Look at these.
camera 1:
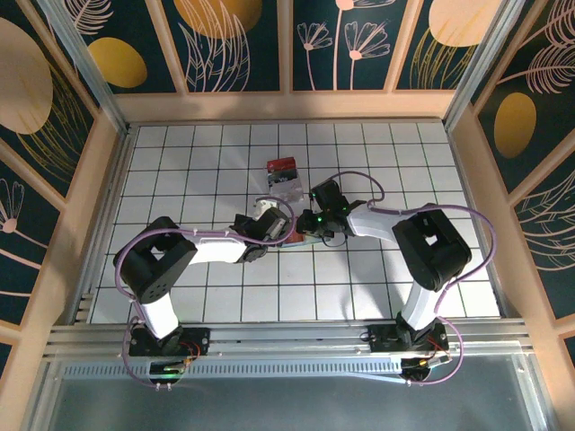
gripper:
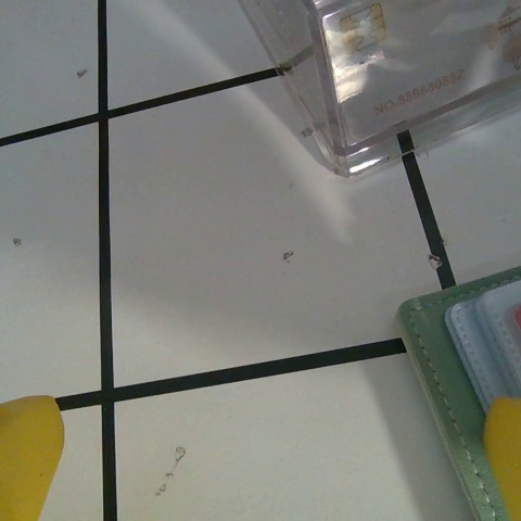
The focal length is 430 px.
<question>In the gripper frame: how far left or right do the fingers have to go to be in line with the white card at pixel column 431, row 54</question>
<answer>right 4.3 cm</answer>
